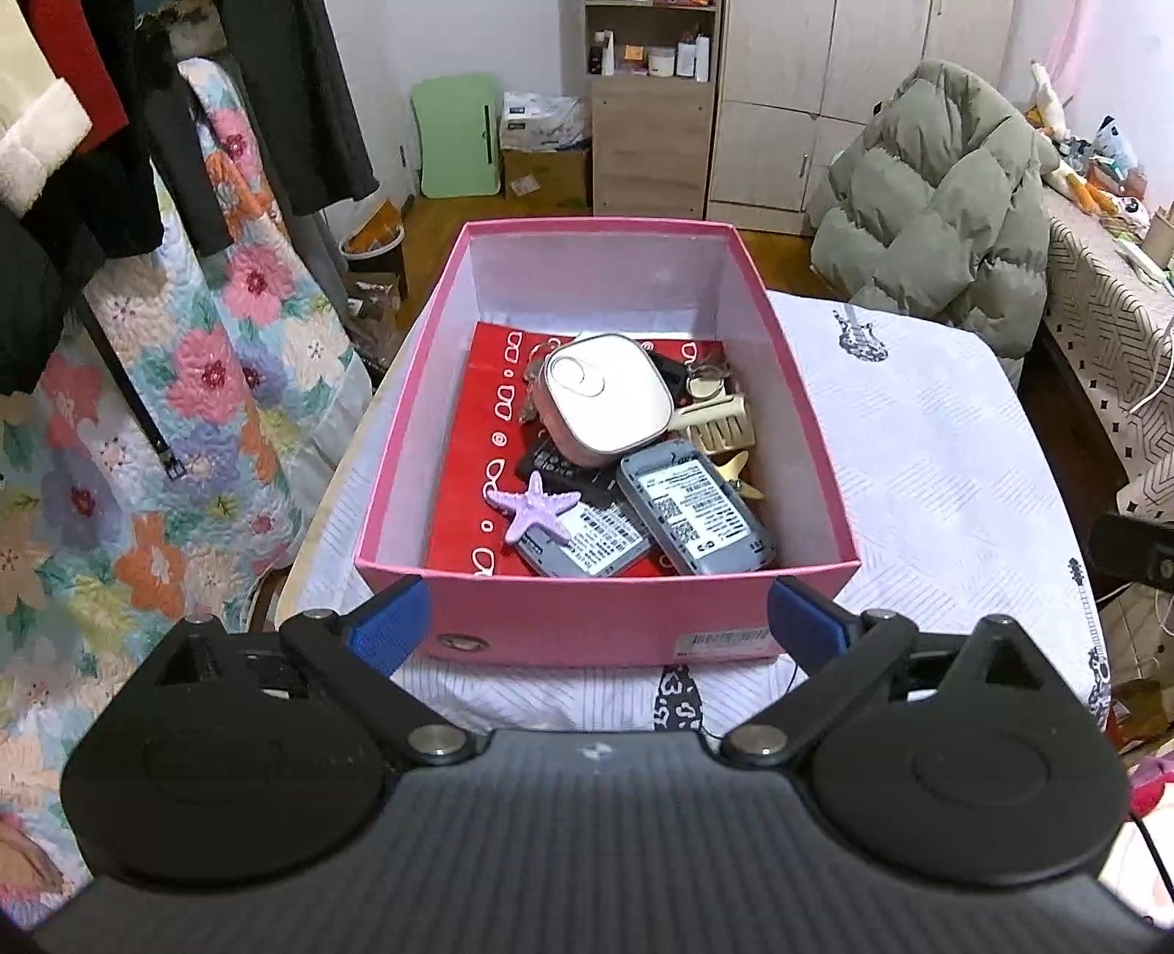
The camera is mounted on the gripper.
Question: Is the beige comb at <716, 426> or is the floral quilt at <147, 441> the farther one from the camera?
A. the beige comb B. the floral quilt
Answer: B.

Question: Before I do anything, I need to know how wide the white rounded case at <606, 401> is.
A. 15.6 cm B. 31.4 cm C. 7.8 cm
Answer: C.

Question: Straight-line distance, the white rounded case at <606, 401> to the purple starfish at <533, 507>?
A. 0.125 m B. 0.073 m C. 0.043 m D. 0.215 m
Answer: B.

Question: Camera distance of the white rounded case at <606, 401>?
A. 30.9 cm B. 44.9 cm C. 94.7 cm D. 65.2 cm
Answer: A.

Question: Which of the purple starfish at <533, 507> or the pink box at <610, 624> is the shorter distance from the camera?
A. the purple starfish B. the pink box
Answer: B.

